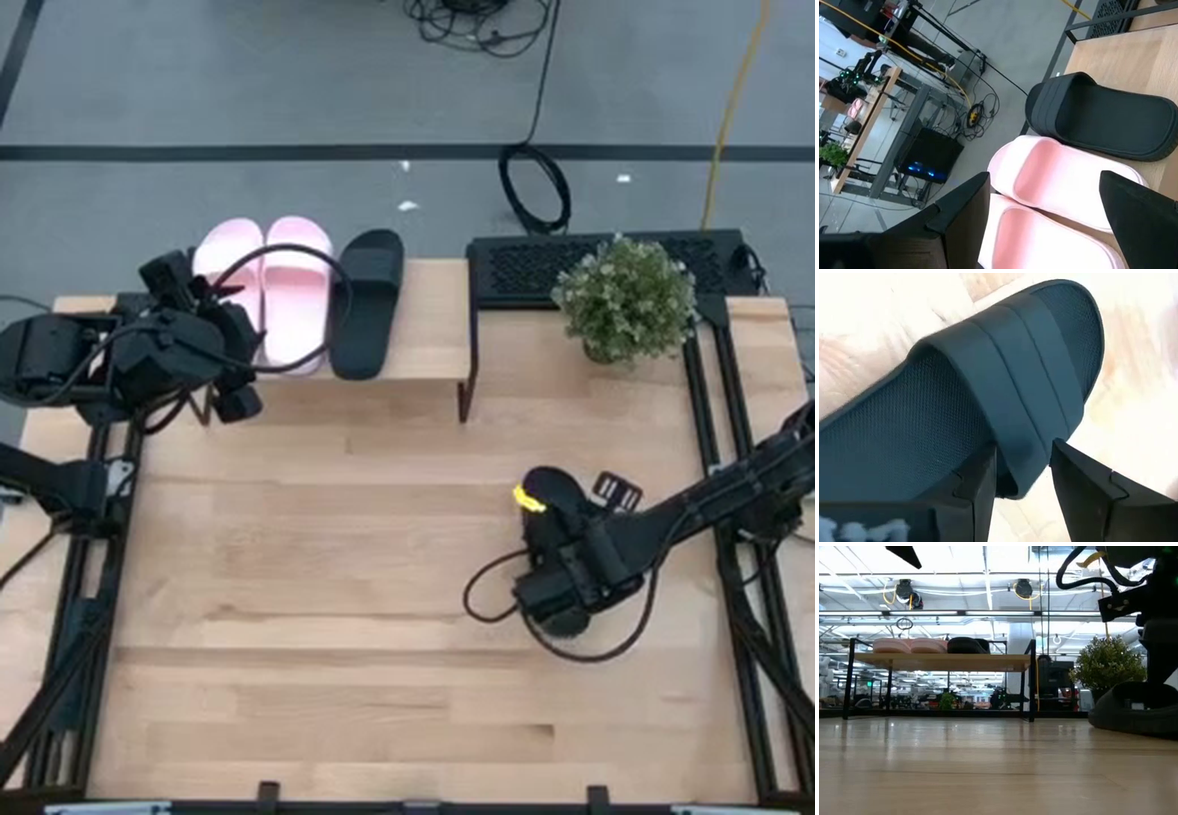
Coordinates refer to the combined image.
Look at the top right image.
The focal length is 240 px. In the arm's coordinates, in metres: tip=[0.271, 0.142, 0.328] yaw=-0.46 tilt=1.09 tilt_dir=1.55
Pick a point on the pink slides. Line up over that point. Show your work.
Pink slides: pixel (1057, 179)
Going straight down, the gripper lands at: (1149, 236)
Offset right in the picture ≈ -0.088 m
Offset up in the picture ≈ 0.079 m
Picture right, in the arm's axes = (cos(yaw), sin(yaw)) = (cos(-0.46), sin(-0.46)) = (0.896, -0.444)
Picture up, in the arm's axes = (-sin(yaw), cos(yaw)) = (0.444, 0.896)
Move = offset right * picture right + offset up * picture up = -0.088 * (0.896, -0.444) + 0.079 * (0.444, 0.896) = (-0.044, 0.110) m
Goal = tip + move = (0.271, 0.142) + (-0.044, 0.110) = (0.227, 0.252) m
Length of the move = sqrt((-0.044)^2 + 0.110^2) = 0.118 m
Lined up already (within 0.02 m)? 0.118 >= 0.02, so no
